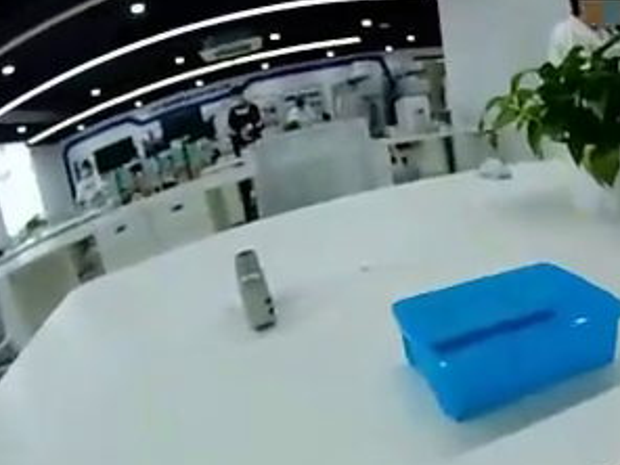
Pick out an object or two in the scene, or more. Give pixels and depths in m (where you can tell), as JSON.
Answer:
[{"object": "potted plant", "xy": [600, 103], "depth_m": 0.550}, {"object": "blue container", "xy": [510, 331]}]

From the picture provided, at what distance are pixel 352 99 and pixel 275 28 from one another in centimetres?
133.9

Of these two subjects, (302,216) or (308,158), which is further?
(308,158)

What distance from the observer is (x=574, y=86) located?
61.9 centimetres

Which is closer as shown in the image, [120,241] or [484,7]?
[120,241]

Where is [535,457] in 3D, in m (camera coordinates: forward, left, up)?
(0.226, -0.138, -0.141)

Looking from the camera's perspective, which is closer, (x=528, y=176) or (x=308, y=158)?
(x=528, y=176)

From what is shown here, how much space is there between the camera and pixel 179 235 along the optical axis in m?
2.54

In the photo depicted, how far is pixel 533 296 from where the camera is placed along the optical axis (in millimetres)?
389

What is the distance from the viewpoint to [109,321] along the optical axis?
0.72m

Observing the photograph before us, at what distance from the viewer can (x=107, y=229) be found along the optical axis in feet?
8.06

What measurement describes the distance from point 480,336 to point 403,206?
591mm

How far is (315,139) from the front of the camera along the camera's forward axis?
1709mm

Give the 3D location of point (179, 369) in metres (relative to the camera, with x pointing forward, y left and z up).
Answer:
(0.480, 0.157, -0.145)

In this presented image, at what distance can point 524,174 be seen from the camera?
1.06 meters

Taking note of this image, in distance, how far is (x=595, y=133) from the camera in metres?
0.61

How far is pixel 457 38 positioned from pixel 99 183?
3859 mm

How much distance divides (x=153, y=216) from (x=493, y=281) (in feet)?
7.84
